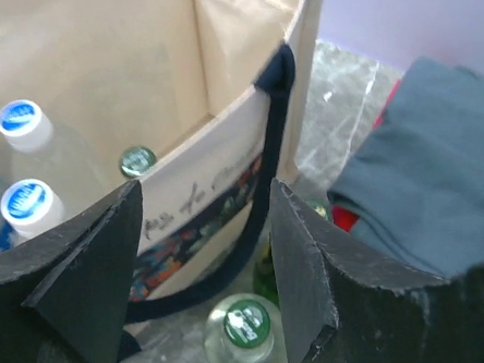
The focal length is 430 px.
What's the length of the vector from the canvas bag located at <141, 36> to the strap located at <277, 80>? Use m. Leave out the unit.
0.189
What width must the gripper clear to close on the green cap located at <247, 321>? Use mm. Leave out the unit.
26
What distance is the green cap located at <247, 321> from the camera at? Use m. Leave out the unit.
0.246
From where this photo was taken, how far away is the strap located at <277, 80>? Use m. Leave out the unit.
0.236
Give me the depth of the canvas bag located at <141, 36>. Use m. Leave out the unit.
0.384
